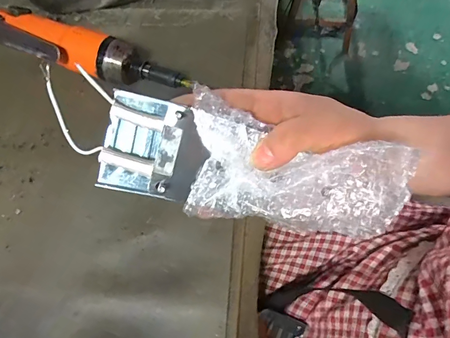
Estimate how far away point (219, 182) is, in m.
0.18
